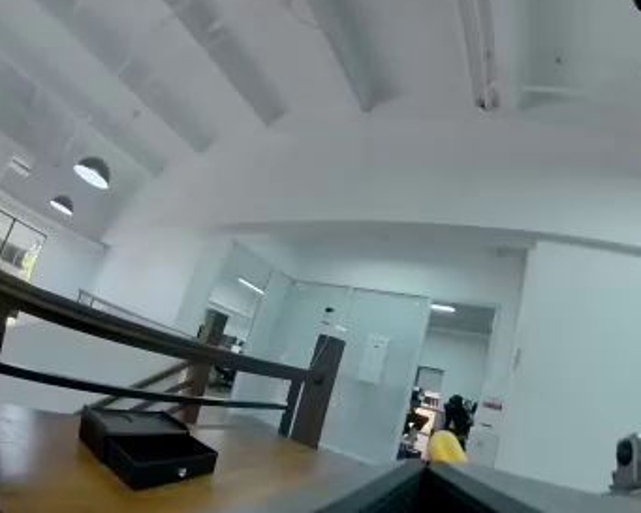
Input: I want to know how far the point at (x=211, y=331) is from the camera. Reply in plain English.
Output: The camera is separated from the point at (x=211, y=331) by 264.7 centimeters.
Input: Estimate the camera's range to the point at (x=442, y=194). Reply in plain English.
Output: The range from the camera to the point at (x=442, y=194) is 188.2 centimeters.
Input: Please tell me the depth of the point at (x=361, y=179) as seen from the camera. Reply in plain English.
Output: The depth of the point at (x=361, y=179) is 237.4 centimeters.
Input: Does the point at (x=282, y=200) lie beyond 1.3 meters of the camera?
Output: yep
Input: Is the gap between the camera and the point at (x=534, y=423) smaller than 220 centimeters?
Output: yep
